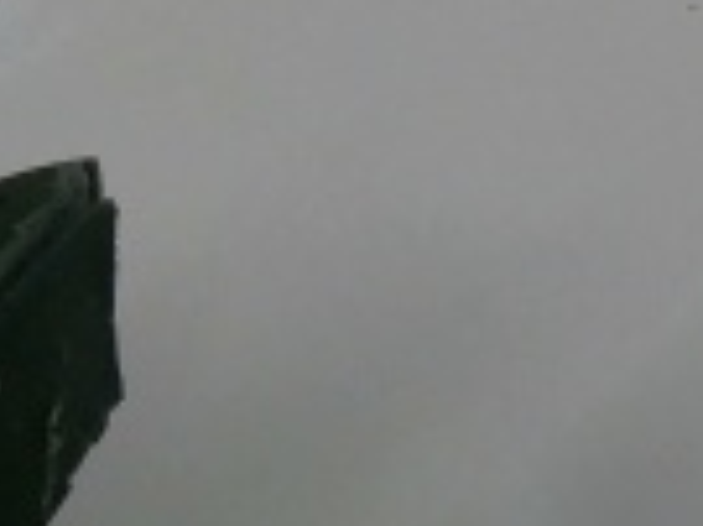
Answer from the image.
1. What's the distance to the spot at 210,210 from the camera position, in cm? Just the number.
18.1
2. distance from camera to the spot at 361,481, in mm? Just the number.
155
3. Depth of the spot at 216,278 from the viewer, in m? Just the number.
0.173
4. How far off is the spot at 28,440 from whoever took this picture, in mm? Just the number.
85
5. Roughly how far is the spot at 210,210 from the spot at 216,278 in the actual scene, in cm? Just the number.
1.3
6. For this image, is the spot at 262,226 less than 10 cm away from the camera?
no
